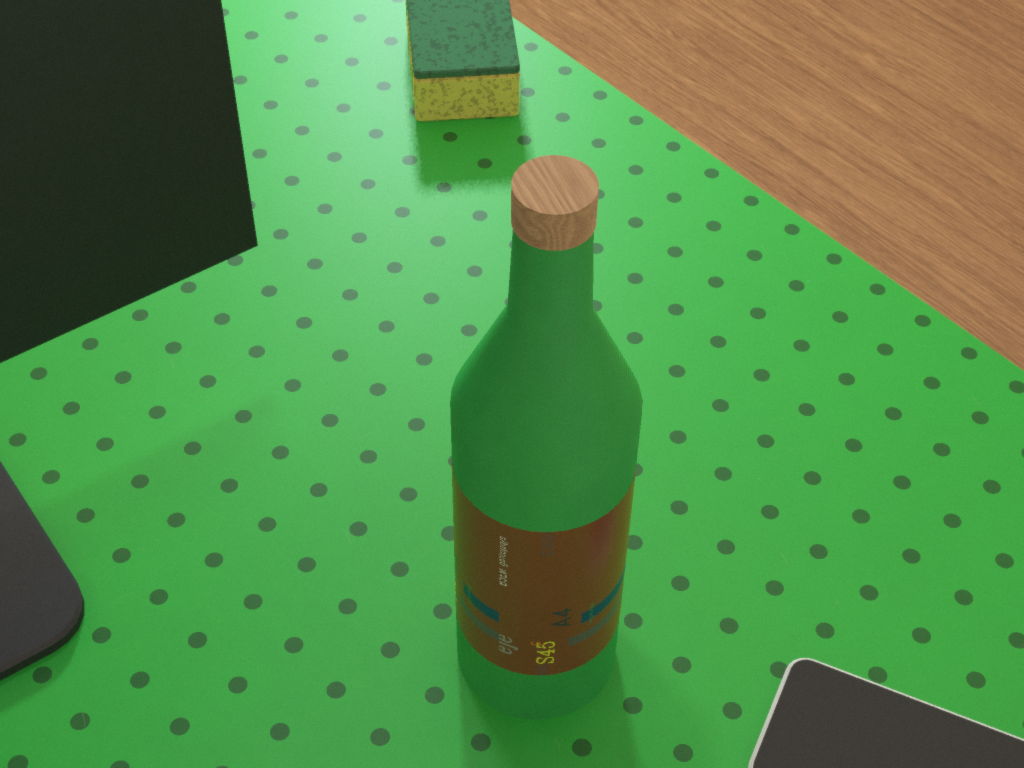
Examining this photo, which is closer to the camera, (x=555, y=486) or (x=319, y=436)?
(x=555, y=486)

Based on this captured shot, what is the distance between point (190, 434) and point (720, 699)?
0.31 metres

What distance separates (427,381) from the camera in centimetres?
90.3

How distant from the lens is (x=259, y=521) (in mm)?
841

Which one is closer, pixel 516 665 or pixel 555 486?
pixel 555 486

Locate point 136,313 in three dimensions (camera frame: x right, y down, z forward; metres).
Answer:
(-0.212, -0.040, 0.934)

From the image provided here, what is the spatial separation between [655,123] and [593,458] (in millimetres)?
463

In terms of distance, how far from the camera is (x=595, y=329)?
2.014 feet

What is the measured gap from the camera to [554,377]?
609 millimetres

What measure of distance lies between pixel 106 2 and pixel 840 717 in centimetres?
45.1

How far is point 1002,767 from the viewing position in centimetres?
74.7

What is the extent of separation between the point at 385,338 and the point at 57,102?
0.28 metres

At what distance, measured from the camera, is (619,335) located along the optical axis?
3.041 feet

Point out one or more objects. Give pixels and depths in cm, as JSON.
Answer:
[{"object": "bottle", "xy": [543, 465], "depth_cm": 62.6}]

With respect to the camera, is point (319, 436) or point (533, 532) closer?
point (533, 532)

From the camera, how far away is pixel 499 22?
1045 mm

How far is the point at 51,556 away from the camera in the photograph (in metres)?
0.81

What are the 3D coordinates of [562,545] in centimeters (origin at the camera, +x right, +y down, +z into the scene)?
(2.0, 6.5, 66.3)
